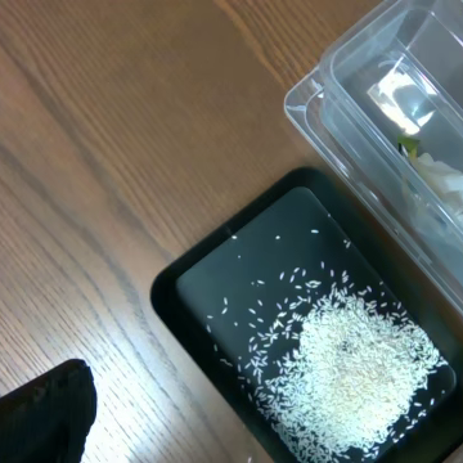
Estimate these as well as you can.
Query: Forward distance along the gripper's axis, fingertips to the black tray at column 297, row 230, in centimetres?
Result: 28.9 centimetres.
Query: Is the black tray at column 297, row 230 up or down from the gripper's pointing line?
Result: The gripper should go down.
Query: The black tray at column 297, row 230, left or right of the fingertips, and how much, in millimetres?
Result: From here, 19 millimetres to the right.
